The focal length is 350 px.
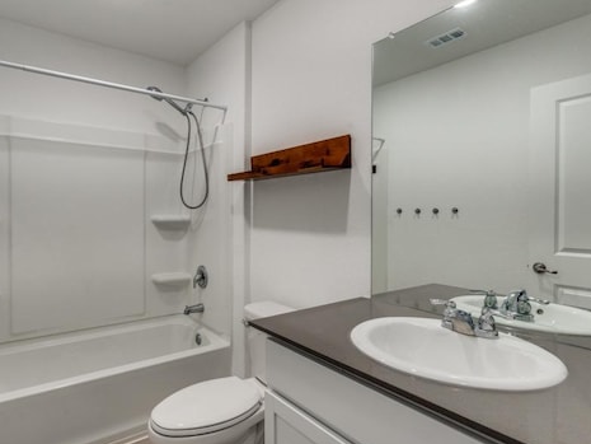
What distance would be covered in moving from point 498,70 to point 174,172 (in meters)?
2.33

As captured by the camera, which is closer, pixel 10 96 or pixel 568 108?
pixel 568 108

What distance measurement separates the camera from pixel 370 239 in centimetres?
153

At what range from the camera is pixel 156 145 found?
272 cm

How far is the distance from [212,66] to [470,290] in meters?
2.26

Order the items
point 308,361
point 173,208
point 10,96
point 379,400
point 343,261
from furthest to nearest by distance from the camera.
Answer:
point 173,208
point 10,96
point 343,261
point 308,361
point 379,400

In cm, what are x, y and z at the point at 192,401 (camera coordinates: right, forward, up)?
(-45, 146, -78)

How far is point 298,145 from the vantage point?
6.17 ft

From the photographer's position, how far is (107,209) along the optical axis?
2496mm

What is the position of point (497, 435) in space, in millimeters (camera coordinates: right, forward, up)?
(347, 616, -370)

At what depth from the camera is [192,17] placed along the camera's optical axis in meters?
2.17

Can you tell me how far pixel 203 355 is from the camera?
216 centimetres

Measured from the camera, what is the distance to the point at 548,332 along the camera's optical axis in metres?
1.07

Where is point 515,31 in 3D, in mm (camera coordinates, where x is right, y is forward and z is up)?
(689, 1162, 599)

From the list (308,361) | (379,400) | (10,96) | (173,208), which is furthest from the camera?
(173,208)

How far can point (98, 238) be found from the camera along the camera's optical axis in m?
2.46

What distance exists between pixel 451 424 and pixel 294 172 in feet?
4.15

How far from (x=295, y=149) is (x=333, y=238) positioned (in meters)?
0.48

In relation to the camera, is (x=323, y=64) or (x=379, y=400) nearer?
(x=379, y=400)

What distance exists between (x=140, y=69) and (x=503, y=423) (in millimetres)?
3021

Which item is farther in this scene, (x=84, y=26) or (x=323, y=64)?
(x=84, y=26)

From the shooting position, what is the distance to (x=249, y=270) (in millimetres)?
2235

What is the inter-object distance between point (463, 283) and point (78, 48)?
2818mm
